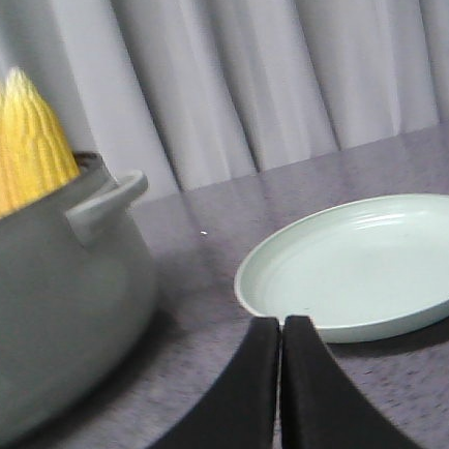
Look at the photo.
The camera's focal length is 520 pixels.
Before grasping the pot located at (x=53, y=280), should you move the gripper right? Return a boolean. false
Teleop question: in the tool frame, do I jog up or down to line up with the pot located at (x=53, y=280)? down
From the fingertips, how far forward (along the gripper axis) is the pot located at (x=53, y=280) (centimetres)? about 18.0 centimeters
